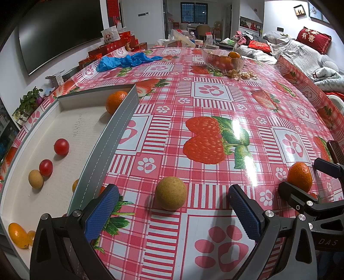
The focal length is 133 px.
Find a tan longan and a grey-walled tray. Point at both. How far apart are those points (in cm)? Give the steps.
Tan longan: pixel (170, 193), depth ~ 9.3 cm
Grey-walled tray: pixel (112, 140), depth ~ 13.5 cm
Difference in the image plane ~ 7.8 cm
Depth difference = 13.5 - 9.3 = 4.2 cm
Straight-line distance = sqrt(difference in the image plane**2 + depth difference**2) = sqrt(7.8**2 + 4.2**2) = 8.9 cm
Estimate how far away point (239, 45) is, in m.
1.664
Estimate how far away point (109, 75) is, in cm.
32.1
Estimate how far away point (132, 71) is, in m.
0.311
